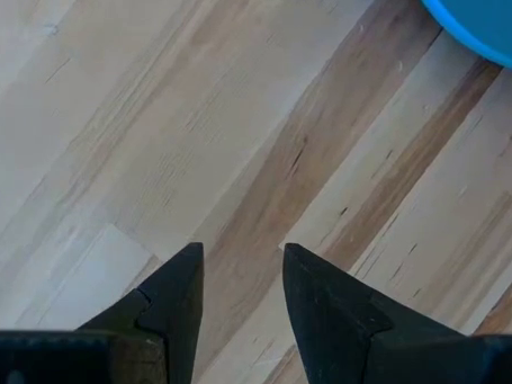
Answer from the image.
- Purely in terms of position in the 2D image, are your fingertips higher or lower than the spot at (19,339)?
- Higher.
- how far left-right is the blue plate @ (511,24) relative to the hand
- 16.0 centimeters right.
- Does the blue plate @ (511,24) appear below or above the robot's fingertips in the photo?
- Above.
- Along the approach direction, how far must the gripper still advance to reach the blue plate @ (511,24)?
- 13.3 centimeters.
